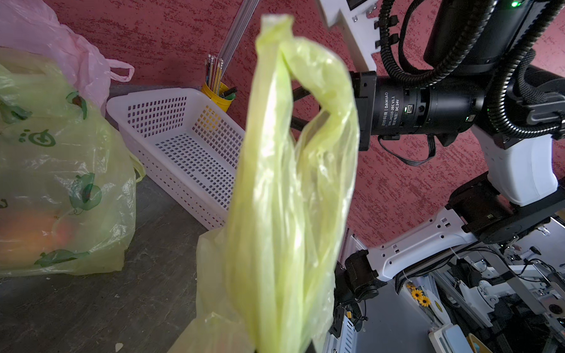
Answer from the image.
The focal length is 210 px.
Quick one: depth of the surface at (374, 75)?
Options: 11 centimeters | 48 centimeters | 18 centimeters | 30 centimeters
18 centimeters
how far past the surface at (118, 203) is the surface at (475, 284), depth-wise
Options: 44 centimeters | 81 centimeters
81 centimeters
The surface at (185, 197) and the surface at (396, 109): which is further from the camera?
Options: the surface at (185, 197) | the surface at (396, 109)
the surface at (185, 197)
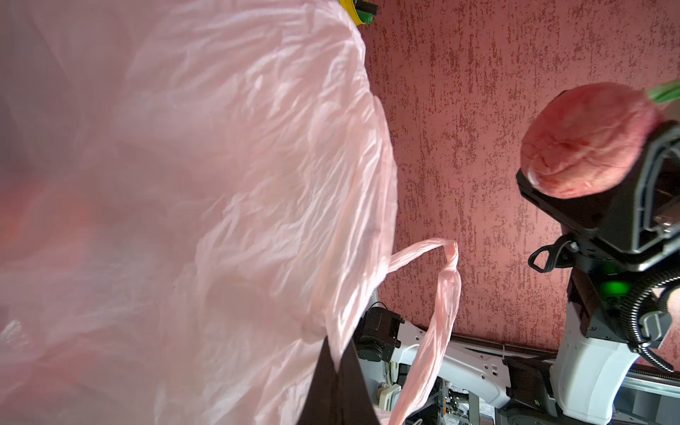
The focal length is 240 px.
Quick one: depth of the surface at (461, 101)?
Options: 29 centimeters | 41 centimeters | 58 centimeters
58 centimeters
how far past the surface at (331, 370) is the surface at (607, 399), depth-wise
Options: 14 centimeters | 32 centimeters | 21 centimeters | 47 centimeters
21 centimeters
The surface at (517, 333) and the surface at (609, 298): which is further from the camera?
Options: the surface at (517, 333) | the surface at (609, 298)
the surface at (517, 333)
